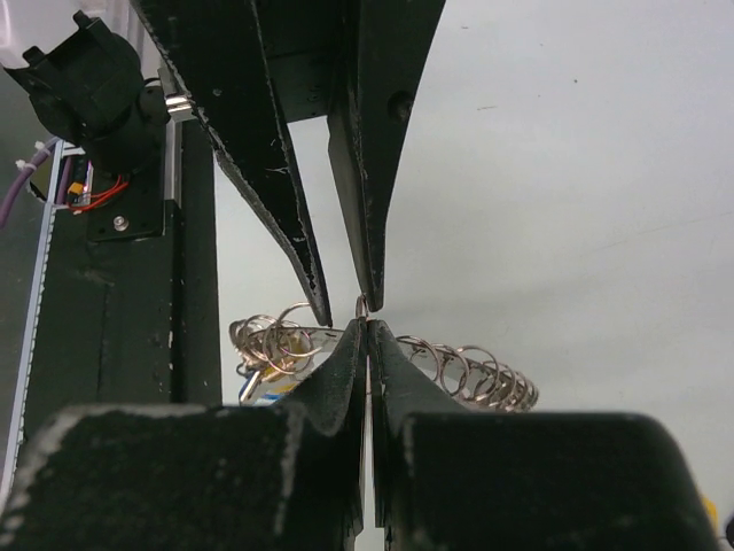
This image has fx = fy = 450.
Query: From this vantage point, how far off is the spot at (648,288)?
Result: Approx. 42.5cm
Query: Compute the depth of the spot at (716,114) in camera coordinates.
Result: Approx. 51.7cm
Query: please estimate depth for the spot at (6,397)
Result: Approx. 37.1cm
